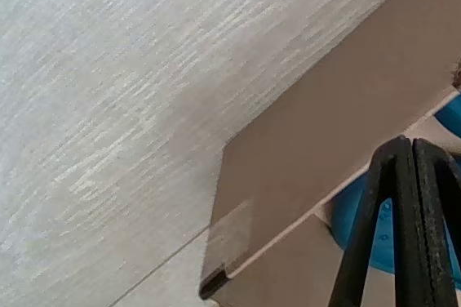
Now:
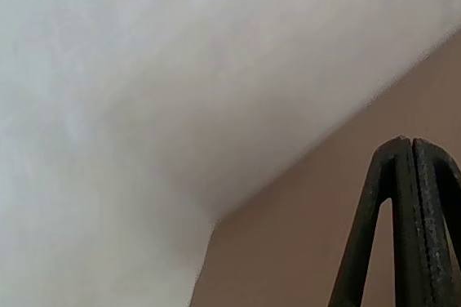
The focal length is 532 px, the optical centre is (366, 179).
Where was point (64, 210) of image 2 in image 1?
[147, 210]
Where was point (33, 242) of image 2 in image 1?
[123, 238]
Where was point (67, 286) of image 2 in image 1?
[148, 271]
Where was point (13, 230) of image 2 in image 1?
[108, 230]
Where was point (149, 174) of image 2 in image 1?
[210, 178]
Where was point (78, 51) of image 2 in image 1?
[160, 93]
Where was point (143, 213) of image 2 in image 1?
[206, 208]
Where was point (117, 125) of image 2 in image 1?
[187, 144]
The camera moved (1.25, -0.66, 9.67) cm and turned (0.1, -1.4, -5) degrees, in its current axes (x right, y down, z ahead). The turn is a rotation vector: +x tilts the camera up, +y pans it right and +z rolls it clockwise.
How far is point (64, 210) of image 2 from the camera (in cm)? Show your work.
Match in image 1: (147, 210)
Lens distortion: small
Without the rotation = (147, 210) rotated by (-0.1, 1.4, 5) degrees = (160, 192)
Disparity in x = 160 − 64 = 96 px
Pixels from centre = 160 − 366 = -206 px
Depth = (focal length × move right − pixels from centre × move ahead) ÷ disparity = (532 × 1.25 − (-206) × 9.67) ÷ 96 = (665 − (-1992.02)) ÷ 96 = 2657.02 ÷ 96 = 27.7 cm
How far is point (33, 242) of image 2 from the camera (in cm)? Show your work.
Match in image 1: (123, 238)
Lens distortion: small
Without the rotation = (123, 238) rotated by (-0.1, 1.4, 5) degrees = (134, 218)
Disparity in x = 134 − 33 = 101 px
Pixels from centre = 134 − 366 = -232 px
Depth = (focal length × move right − pixels from centre × move ahead) ÷ disparity = (532 × 1.25 − (-232) × 9.67) ÷ 101 = (665 − (-2243.44)) ÷ 101 = 2908.44 ÷ 101 = 28.8 cm
